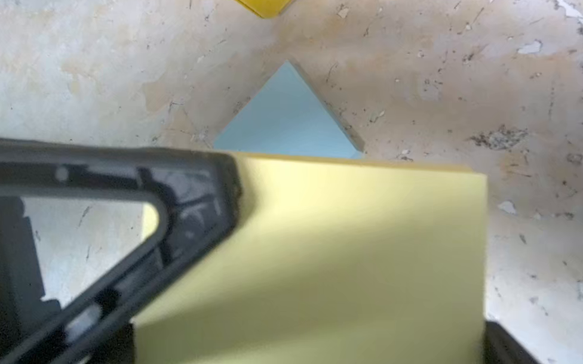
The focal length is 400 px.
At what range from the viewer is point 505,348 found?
0.086m

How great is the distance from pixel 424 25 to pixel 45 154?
0.679ft

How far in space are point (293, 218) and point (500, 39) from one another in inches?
7.01

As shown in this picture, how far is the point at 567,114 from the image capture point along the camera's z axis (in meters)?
0.185

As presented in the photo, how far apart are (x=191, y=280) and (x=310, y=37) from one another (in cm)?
20.5

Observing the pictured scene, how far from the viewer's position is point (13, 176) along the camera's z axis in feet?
0.225

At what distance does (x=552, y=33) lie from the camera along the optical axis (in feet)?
0.620

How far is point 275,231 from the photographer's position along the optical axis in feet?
0.266

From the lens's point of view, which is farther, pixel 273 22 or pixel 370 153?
pixel 273 22

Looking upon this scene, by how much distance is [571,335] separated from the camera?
7.21 inches

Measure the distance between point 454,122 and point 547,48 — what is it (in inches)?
2.17

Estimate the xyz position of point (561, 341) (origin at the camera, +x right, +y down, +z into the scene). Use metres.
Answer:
(0.117, 0.063, 0.185)

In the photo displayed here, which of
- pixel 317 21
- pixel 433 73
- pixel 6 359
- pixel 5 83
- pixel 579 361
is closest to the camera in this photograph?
pixel 6 359

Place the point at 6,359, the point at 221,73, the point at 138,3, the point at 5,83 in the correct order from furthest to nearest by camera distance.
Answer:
1. the point at 5,83
2. the point at 138,3
3. the point at 221,73
4. the point at 6,359

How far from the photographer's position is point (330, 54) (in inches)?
9.67

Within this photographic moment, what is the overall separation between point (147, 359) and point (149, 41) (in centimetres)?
29.8

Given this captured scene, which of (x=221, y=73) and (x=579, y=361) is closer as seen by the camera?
(x=579, y=361)

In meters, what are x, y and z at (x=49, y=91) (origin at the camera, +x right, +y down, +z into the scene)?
(-0.242, -0.086, 0.396)

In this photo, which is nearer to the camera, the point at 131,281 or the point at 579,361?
the point at 131,281

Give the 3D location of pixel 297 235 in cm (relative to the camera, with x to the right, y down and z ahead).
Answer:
(0.1, 0.9, 8.1)

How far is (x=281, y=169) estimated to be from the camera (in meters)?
0.080

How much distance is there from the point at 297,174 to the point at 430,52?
0.170m

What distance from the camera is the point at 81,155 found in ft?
0.226
